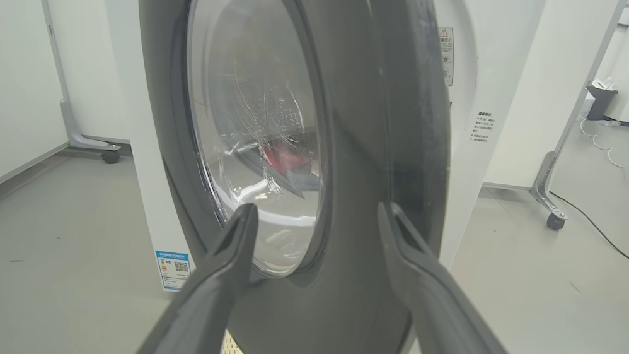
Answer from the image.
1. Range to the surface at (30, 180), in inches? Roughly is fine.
38 inches
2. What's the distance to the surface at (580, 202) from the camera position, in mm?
1238 millimeters
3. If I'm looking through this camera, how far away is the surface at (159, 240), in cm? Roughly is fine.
57 centimeters
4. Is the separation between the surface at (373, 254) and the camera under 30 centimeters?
yep
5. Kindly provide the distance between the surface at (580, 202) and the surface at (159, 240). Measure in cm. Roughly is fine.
153 centimeters
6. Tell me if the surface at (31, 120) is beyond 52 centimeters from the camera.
yep
